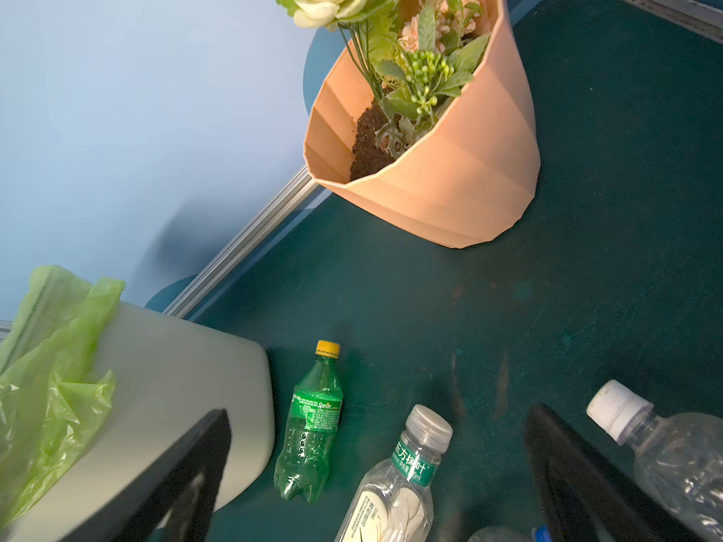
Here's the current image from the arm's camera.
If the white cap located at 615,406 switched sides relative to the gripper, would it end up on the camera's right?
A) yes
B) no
B) no
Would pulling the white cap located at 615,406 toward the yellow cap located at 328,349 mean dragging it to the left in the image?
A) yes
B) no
A) yes
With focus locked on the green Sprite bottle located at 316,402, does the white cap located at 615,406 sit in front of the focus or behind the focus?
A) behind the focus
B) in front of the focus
B) in front of the focus
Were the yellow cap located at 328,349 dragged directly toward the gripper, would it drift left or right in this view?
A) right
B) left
A) right
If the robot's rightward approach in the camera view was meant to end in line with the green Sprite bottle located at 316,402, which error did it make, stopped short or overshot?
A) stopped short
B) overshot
B) overshot
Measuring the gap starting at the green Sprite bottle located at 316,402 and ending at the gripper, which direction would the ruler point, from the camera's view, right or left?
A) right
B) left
A) right
